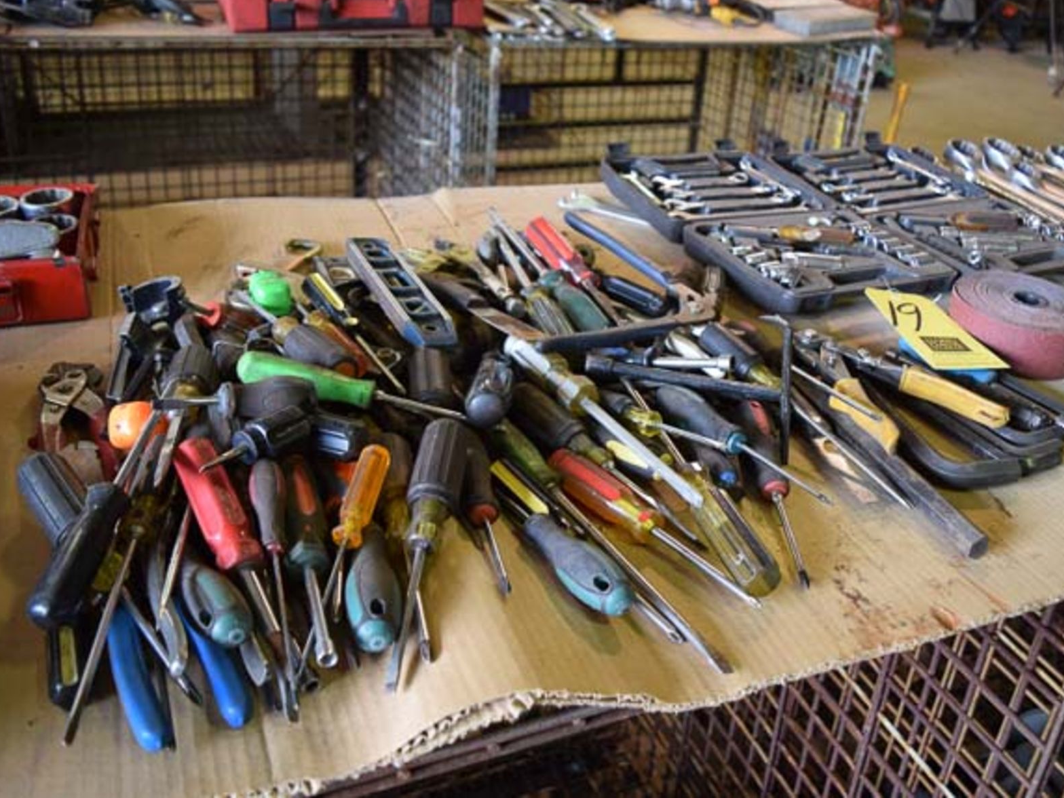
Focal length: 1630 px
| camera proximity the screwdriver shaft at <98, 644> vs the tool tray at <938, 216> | screwdriver shaft |
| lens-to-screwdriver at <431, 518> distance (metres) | 1.2 |
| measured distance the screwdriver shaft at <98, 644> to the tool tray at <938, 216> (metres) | 1.1 |
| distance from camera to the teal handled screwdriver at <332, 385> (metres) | 1.3 |
